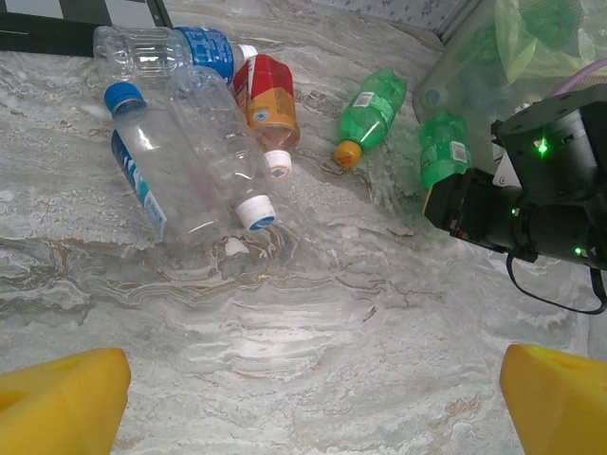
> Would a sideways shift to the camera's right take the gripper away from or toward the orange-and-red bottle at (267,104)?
away from
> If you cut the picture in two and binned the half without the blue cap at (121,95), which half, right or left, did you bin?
right
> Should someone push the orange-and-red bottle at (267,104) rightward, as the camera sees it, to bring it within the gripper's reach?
yes
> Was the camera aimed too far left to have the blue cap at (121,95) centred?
no
